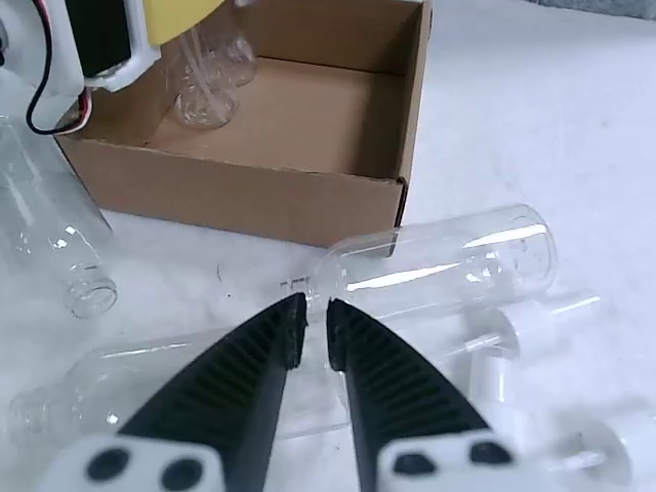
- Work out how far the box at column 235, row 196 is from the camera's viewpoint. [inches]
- 7.9in
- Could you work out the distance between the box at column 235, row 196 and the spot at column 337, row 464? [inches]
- 4.5in
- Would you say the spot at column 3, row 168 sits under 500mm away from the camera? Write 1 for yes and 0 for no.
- 1
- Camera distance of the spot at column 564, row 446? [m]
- 0.175m
